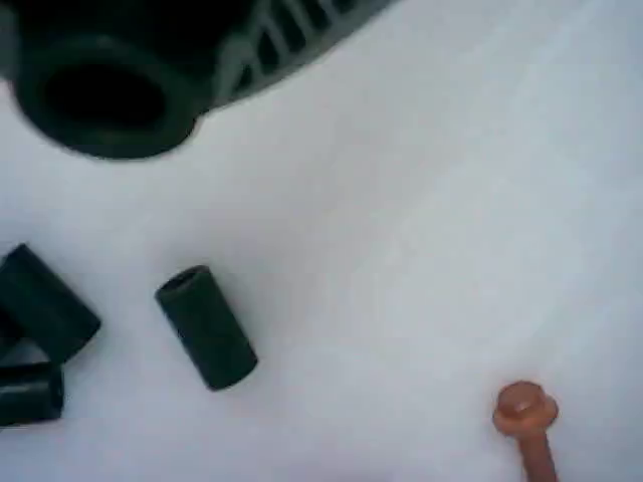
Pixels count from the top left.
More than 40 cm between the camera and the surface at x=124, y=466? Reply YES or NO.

NO

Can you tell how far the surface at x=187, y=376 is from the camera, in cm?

It's 27.4 cm away.

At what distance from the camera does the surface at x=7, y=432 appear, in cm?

25.2 cm.

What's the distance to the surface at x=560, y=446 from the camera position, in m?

0.273 m.

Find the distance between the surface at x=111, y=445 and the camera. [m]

The camera is 0.259 m from the surface at x=111, y=445.

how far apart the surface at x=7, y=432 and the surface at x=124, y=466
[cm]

It comes to 6.8 cm.

